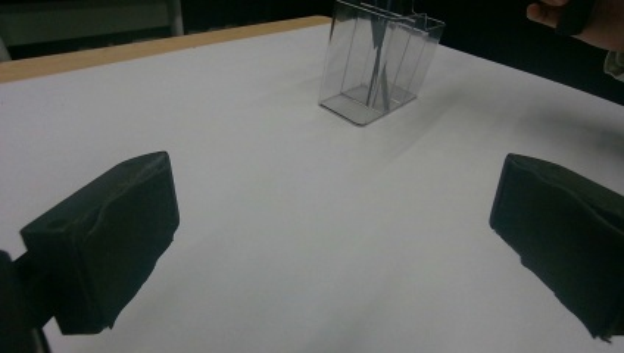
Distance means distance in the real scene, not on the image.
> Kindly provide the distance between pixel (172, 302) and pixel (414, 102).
33.1 centimeters
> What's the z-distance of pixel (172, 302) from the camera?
15.6 centimeters
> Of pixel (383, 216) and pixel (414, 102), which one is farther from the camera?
pixel (414, 102)
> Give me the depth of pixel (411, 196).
24.5 centimeters
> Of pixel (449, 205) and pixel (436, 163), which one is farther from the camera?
pixel (436, 163)
